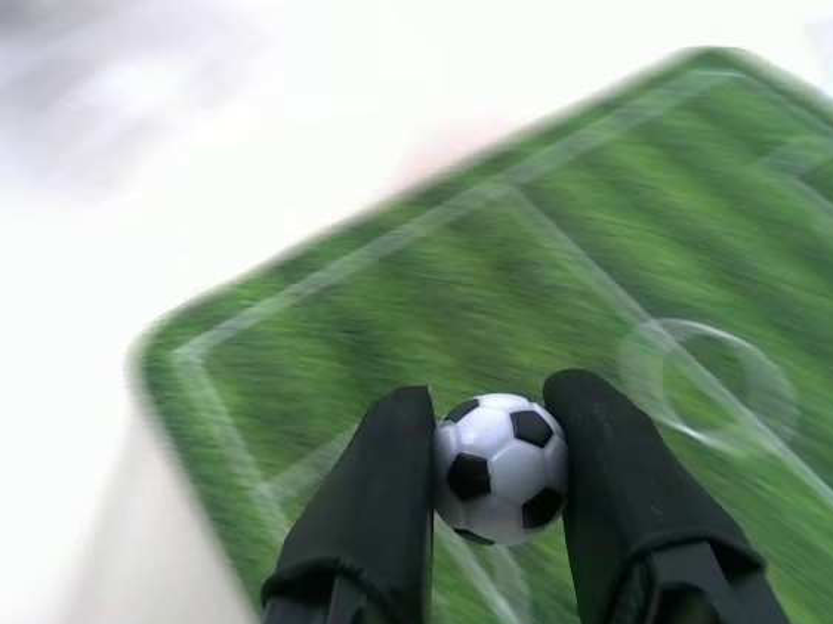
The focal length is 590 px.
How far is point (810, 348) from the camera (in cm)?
15.3
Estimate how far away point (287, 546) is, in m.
0.06
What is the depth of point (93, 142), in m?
0.21
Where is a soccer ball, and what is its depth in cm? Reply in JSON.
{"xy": [500, 466], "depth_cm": 8.0}
